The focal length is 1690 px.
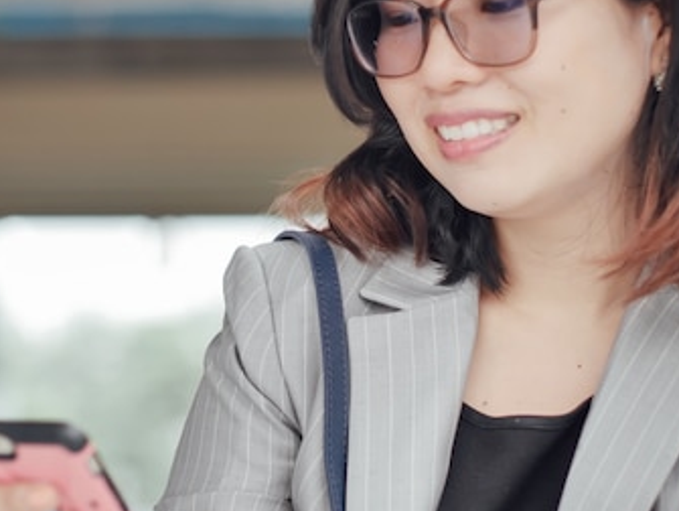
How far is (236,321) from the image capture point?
1.73 m

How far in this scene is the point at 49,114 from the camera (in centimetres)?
1243

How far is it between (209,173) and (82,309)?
5.70 feet

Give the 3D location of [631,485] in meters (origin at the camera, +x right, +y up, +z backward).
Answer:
(0.27, -0.21, -1.59)

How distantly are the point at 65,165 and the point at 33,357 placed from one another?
1790mm

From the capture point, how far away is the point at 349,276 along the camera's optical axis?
1789 mm

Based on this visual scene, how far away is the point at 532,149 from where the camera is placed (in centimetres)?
161

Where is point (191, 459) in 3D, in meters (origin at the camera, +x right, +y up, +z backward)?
(-0.15, -0.20, -1.67)

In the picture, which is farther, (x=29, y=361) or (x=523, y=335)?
(x=29, y=361)

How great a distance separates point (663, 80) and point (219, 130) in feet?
35.1

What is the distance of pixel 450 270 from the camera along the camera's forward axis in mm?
1812

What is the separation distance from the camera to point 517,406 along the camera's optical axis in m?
1.72

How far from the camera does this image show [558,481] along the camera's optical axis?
5.50ft

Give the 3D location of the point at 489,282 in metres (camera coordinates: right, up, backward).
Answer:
(0.16, -0.03, -1.81)

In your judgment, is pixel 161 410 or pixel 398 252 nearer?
pixel 398 252

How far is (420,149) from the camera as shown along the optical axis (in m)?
1.66

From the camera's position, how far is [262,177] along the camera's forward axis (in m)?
12.3

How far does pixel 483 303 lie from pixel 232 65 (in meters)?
10.7

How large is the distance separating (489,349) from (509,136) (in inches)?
10.4

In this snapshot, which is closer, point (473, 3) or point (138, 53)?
point (473, 3)

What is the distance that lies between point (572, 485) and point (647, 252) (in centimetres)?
25
